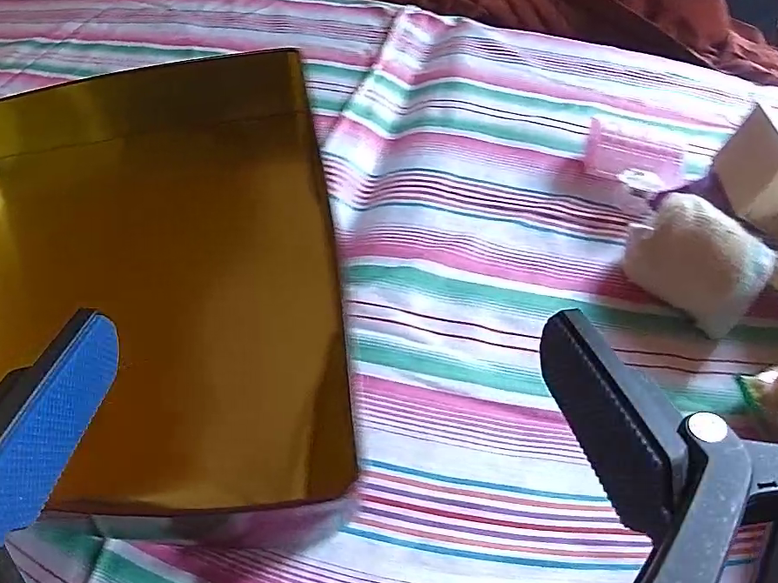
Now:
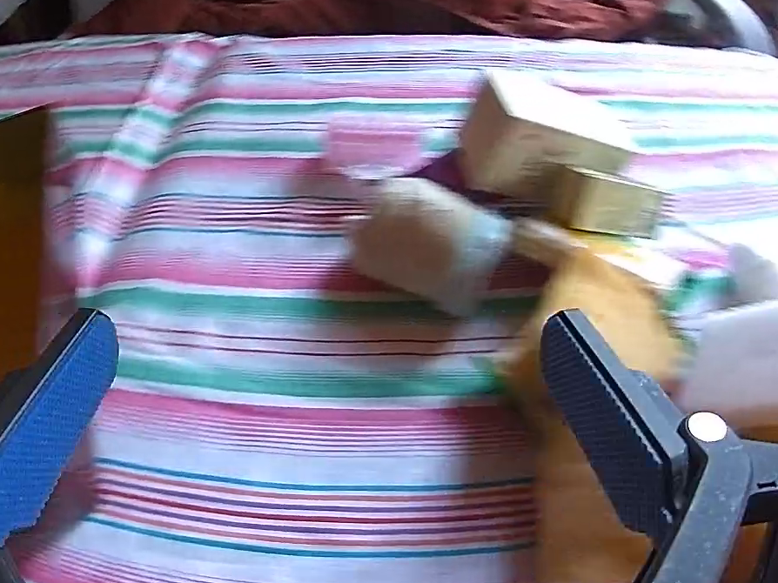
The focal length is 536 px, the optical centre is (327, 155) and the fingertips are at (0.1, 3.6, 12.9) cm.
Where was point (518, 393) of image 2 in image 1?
[774, 418]
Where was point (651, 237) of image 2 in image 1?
out of view
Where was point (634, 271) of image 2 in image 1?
out of view
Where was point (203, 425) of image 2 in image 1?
[483, 427]
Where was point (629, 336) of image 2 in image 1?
out of view
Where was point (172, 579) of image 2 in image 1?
out of view
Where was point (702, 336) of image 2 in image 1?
out of view
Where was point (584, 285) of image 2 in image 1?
out of view
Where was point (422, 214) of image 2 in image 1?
[709, 232]
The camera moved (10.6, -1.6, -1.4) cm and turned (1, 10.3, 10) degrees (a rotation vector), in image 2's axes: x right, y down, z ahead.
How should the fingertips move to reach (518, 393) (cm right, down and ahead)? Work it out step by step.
Same point in image 1: (774, 418)
Lens distortion: too large to triangulate
Depth ≈ 20.6 cm
Right of the camera ≈ 8.3 cm
Down from the camera ≈ 10.3 cm
Offset = (right, down, depth) − fingertips = (8.3, 10.3, 20.6) − (0.1, 3.6, 12.9) = (8.2, 6.7, 7.7) cm
Would closing now pinch that exact spot? no
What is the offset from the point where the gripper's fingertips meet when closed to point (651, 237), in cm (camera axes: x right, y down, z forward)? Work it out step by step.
Same point in image 1: out of view, so can't triangulate
Depth ≈ 26.8 cm
Right of the camera ≈ 18.8 cm
Down from the camera ≈ 4.7 cm
Offset = (right, down, depth) − fingertips = (18.8, 4.7, 26.8) − (0.1, 3.6, 12.9) = (18.7, 1.1, 13.9) cm
Would closing now pinch that exact spot? no
